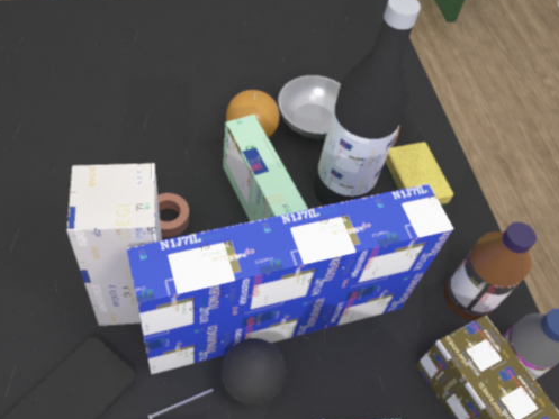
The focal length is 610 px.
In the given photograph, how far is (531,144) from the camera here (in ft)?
6.690

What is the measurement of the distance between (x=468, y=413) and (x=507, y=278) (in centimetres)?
14.5

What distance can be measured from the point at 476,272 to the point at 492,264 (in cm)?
2.5

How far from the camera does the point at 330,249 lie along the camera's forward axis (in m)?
0.554

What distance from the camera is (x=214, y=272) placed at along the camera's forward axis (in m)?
0.529

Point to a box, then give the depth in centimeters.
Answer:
(283,274), 55.0 centimeters

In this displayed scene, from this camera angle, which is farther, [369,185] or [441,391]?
[369,185]

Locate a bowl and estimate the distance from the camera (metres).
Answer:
(308,105), 0.894 metres

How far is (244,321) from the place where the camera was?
615mm

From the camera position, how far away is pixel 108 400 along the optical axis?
2.070 ft

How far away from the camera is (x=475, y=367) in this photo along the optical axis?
2.041 feet

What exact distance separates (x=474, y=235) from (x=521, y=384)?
0.767 feet

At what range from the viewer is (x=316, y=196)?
2.654 ft

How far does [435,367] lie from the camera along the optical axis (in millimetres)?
659

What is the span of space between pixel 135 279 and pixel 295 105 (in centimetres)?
44.8

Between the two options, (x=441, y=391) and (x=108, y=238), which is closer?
(x=108, y=238)

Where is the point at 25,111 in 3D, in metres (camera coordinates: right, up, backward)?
(-0.350, 0.135, -0.835)

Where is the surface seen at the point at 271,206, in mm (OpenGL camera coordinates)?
(-9, 4, -683)
